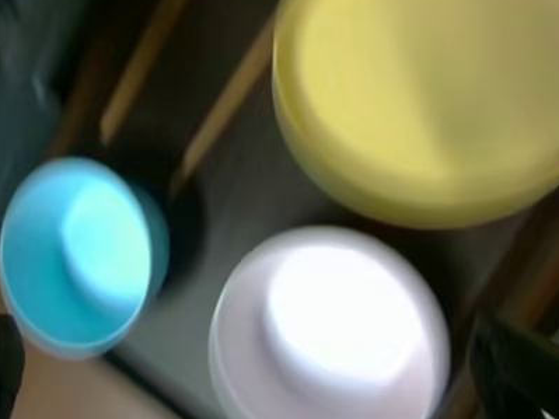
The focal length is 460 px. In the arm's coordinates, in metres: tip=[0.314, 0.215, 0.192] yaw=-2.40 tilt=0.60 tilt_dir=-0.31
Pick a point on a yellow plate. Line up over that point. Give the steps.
Yellow plate: at (463, 42)
Going straight down, the gripper lands at: (339, 272)
Offset right in the picture ~ 0.071 m
Offset up in the picture ~ 0.133 m
Picture right, in the arm's axes = (cos(yaw), sin(yaw)) = (cos(-2.40), sin(-2.40)) = (-0.737, -0.675)
Picture up, in the arm's axes = (-sin(yaw), cos(yaw)) = (0.675, -0.737)
Move = offset right * picture right + offset up * picture up = 0.071 * (-0.737, -0.675) + 0.133 * (0.675, -0.737) = (0.037, -0.146) m
New position = tip + move = (0.314, 0.215) + (0.037, -0.146) = (0.351, 0.069) m
Distance to move = sqrt(0.037**2 + (-0.146)**2) = 0.151 m
Lined up before the move (within 0.02 m)? 0.151 >= 0.02, so no
